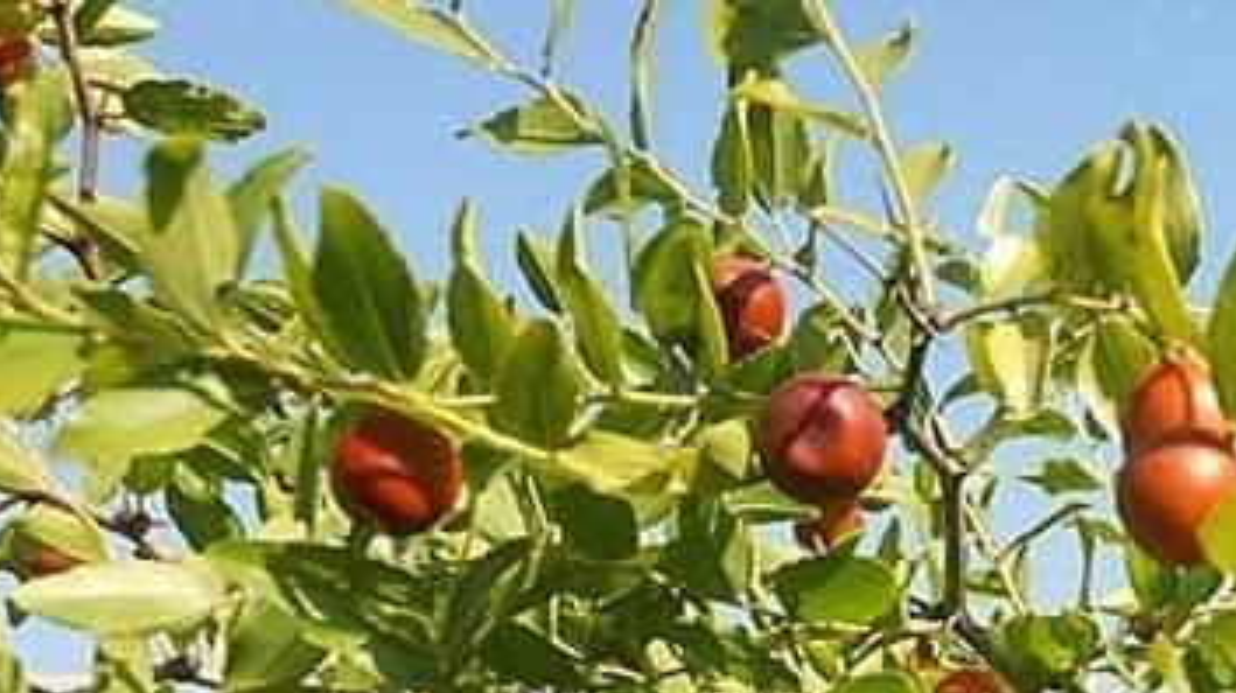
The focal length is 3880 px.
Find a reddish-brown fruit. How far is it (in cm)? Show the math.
Location: (397, 474)
Endpoints: (334, 449), (456, 498)
Span in the image = √((456 - 334)² + (498 - 449)²) = 131 px
True span ≈ 2.8 cm
Depth = focal length · true span / span in the image = 3880 · 2.8 / 131 = 82.9 cm
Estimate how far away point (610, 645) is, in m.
0.96
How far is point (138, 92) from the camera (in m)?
1.09
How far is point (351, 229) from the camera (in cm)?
74.9
